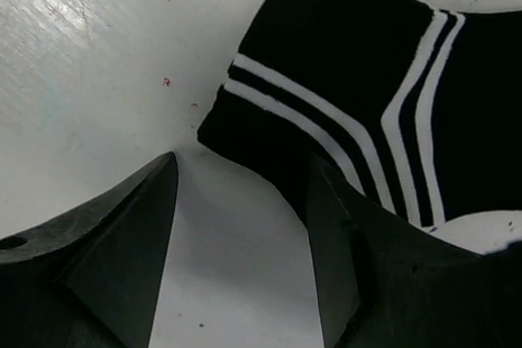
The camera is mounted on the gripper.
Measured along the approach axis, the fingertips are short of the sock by 0.017 metres.
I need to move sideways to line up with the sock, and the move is 0.073 metres to the right.
